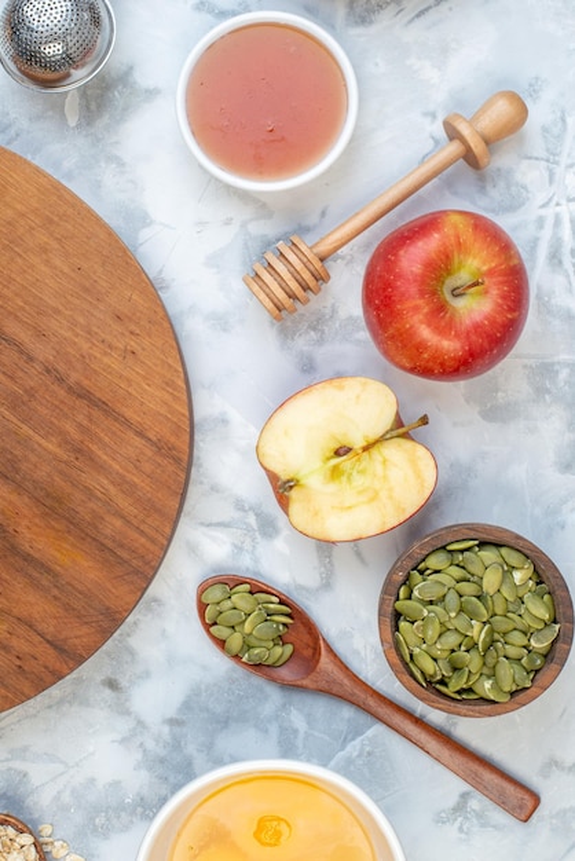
* **the wooden spoon at [356, 692] depth:** 0.774 m
* **longest side of the wooden spoon at [356, 692]:** 0.183 m
* **the white ceramic bowl at [306, 30] z-depth:** 0.763 m
* **the halved apple at [345, 460] real width:** 0.077 m
* **width across the white ceramic bowl at [306, 30]:** 0.081 m
* **the honey in bowl at [266, 101] real width:** 0.072 m
* **3D dist the wooden honey dipper at [310, 259] to the wooden spoon at [356, 692]:** 0.197 m
* **camera-to-halved apple at [345, 460] distance:** 0.734 m
